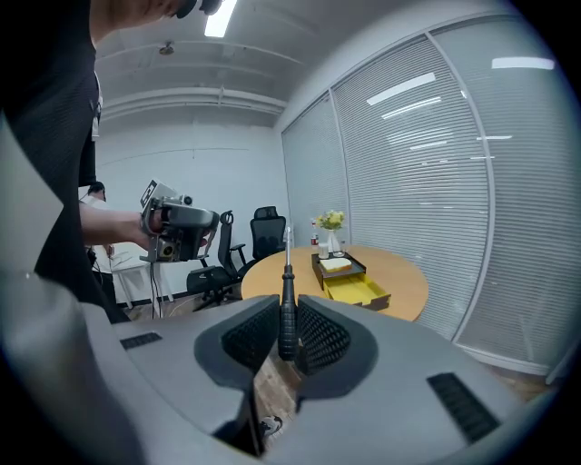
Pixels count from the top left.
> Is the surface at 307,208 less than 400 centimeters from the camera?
yes
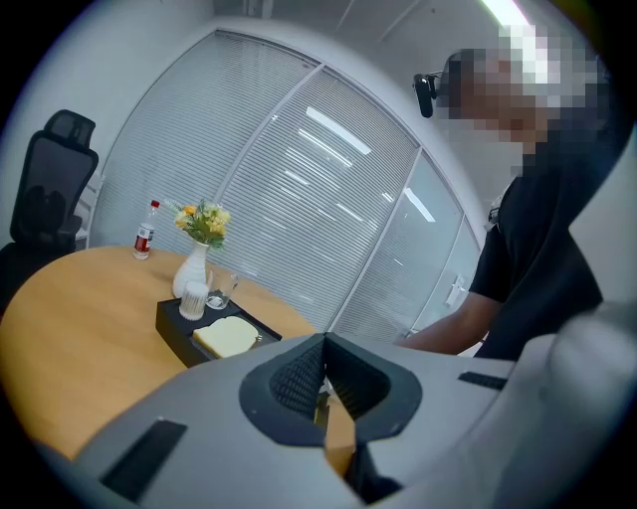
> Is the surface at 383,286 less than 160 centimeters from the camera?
yes
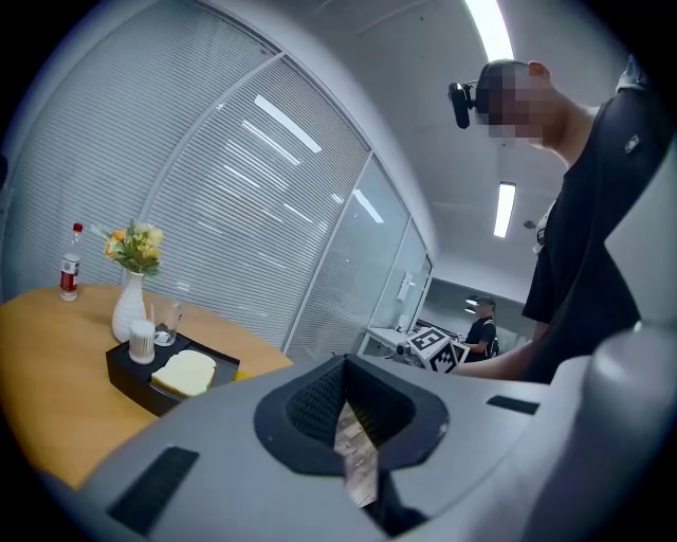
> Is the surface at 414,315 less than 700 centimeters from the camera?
yes
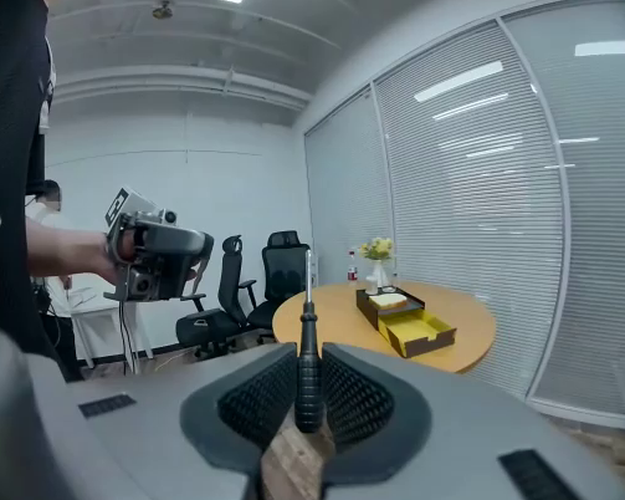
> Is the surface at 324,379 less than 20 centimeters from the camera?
yes
